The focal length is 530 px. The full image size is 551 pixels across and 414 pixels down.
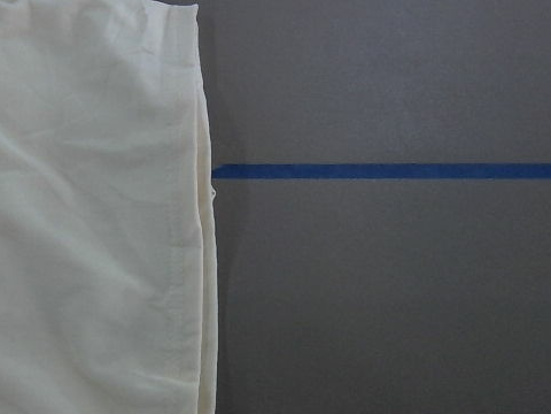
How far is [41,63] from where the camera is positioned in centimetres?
35.6

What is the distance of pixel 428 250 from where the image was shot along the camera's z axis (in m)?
0.314

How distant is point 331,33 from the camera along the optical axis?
0.367 metres

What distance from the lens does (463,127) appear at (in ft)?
1.118

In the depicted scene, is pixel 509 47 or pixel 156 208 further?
pixel 509 47

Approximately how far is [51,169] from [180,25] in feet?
0.410

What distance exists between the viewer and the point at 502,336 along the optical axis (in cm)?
29.7

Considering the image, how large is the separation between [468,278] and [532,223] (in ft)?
0.171

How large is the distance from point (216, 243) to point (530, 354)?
0.187m

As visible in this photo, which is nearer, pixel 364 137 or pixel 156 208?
pixel 156 208

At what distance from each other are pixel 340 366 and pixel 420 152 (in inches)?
5.53

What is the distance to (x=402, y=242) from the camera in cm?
31.6

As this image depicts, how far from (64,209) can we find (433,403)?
0.239 m

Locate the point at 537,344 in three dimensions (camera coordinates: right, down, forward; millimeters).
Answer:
(145, 76, 295)

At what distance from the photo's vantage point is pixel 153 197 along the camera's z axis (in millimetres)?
316

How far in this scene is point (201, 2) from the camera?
377 mm

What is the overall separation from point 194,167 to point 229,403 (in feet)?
0.450

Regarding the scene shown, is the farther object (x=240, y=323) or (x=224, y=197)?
(x=224, y=197)

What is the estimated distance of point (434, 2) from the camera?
37.3cm

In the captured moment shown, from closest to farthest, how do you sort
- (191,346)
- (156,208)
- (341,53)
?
(191,346), (156,208), (341,53)

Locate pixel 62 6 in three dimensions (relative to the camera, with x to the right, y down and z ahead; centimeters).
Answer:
(-14.7, -13.8, 36.7)

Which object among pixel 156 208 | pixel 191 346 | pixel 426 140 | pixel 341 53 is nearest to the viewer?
pixel 191 346

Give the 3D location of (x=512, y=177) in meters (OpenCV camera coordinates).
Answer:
(0.144, -0.018, 0.329)
